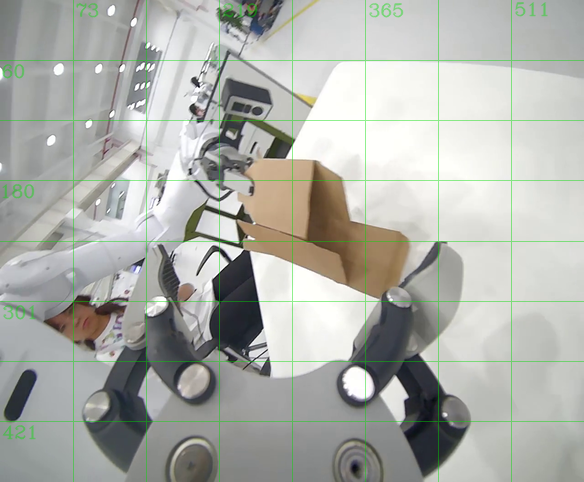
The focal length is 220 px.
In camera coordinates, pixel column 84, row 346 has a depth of 0.798 metres.
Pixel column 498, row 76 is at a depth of 0.222 metres.
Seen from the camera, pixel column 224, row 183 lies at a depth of 0.308 metres.
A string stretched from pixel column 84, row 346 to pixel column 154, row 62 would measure 7.463 metres.
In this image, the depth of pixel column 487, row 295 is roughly 0.188 metres.
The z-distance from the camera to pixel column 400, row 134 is 0.328 metres.
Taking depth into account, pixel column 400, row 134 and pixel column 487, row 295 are 0.250 metres apart.
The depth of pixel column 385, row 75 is 0.392 metres.
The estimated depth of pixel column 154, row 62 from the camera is 5.603 metres.
